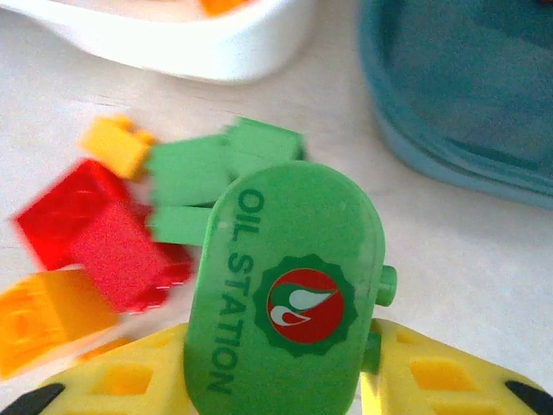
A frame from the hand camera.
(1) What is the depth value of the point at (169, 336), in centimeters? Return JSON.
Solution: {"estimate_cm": 8.2}
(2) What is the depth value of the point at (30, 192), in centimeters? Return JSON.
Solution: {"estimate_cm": 19.3}
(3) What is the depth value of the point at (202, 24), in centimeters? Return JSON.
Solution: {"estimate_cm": 11.7}
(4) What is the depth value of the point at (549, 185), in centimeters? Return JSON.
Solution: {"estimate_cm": 9.7}
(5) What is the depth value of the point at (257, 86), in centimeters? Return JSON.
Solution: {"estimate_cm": 18.1}
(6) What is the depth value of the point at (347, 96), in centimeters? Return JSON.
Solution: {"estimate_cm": 17.4}
